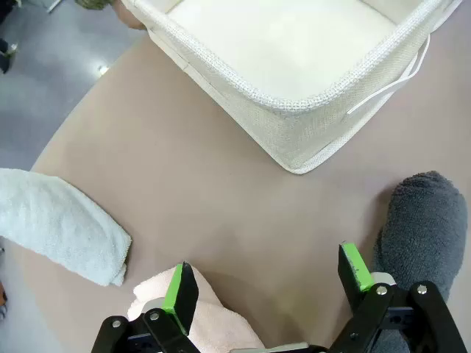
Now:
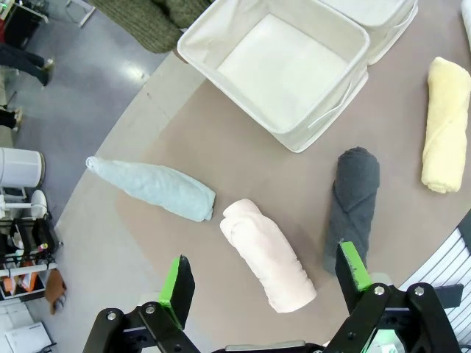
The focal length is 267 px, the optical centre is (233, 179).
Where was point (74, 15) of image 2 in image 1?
[46, 0]
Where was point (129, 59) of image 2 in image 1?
[92, 51]
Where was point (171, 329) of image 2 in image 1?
on the gripper
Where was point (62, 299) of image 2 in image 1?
[1, 310]
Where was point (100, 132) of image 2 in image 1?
[48, 128]
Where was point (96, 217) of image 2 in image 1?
hidden
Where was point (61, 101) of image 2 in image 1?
[16, 91]
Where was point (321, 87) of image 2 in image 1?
[349, 56]
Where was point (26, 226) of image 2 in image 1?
out of view
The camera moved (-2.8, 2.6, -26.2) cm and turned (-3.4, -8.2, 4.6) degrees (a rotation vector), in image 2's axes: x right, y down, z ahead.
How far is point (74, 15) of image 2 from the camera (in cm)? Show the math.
Same point in image 1: (46, 0)
Lens distortion: too large to triangulate
Depth ≈ 243.8 cm
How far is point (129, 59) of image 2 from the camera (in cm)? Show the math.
Same point in image 1: (92, 51)
Lens distortion: too large to triangulate
Depth ≈ 190.6 cm
